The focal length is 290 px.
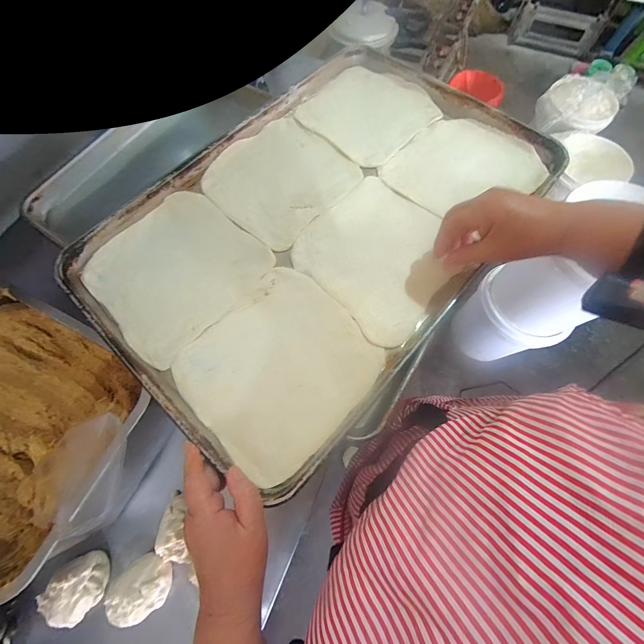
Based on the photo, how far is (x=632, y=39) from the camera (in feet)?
5.580

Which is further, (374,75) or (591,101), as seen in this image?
(591,101)

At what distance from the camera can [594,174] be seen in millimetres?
1350

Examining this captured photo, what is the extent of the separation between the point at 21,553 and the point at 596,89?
2095 mm

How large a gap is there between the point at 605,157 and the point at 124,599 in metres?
2.025

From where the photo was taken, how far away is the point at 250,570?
0.789ft

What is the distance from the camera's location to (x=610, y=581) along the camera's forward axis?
0.152 meters

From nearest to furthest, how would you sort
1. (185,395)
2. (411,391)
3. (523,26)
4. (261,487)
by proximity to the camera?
1. (261,487)
2. (185,395)
3. (411,391)
4. (523,26)

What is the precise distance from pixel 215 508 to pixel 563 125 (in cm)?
185.4

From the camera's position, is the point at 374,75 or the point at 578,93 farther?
the point at 578,93

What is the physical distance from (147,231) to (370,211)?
1.018 ft

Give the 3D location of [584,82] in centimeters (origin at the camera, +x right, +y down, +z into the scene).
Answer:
(110.5, -100.8, 123.8)

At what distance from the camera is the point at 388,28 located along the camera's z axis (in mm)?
1155

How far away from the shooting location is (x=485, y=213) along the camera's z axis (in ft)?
0.931

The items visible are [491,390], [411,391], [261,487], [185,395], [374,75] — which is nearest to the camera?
[261,487]

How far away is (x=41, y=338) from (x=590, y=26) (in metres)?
3.022

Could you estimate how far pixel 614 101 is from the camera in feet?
4.200

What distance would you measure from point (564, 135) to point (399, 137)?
1370 millimetres

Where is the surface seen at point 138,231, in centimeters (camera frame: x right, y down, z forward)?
(-25.5, -12.6, 40.8)

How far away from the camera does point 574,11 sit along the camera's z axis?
69.79 inches

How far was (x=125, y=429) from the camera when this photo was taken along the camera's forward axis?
30.9 centimetres

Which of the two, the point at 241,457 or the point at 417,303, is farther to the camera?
the point at 417,303

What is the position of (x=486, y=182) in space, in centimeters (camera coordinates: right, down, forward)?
(23.3, -19.8, 41.7)
